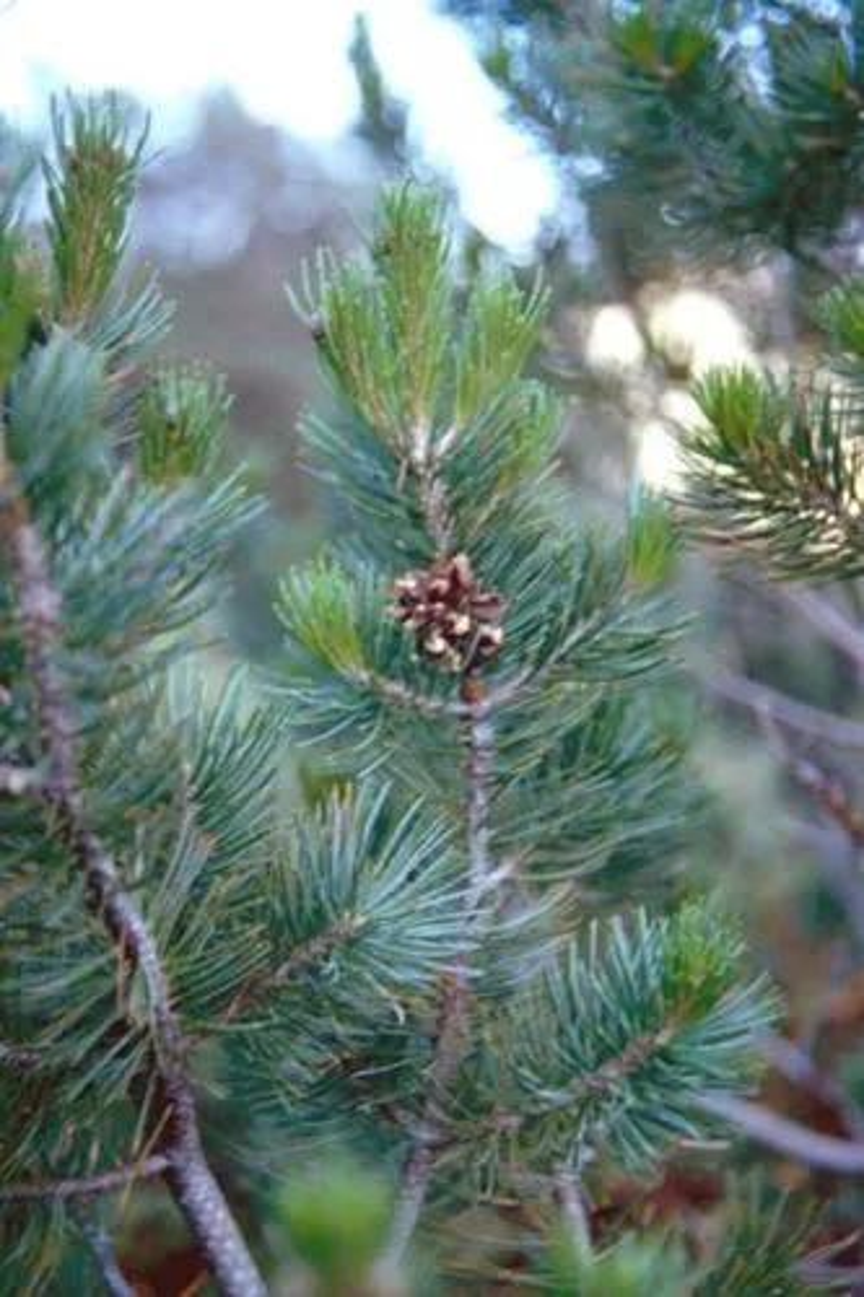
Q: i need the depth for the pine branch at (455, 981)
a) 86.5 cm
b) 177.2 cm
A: a
